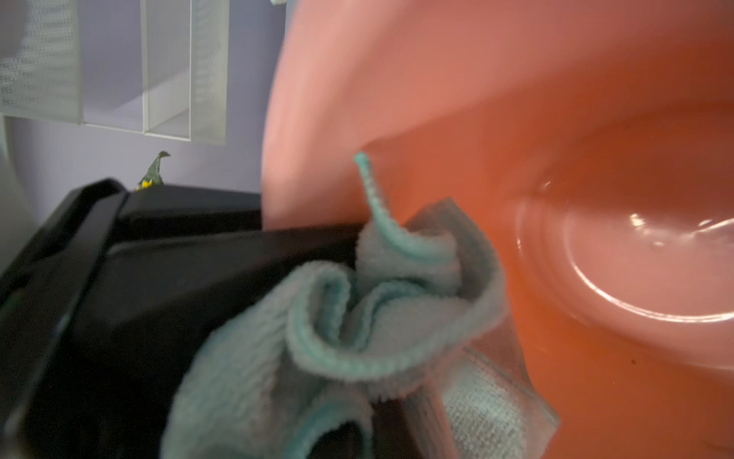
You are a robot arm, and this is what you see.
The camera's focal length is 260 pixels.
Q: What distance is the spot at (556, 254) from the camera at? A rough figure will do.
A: 6 inches.
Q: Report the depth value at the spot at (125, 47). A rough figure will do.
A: 16 inches.
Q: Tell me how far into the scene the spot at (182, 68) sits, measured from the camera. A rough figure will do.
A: 17 inches.
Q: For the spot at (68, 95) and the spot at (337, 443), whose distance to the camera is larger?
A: The spot at (68, 95).
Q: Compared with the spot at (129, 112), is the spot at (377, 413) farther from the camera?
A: No.
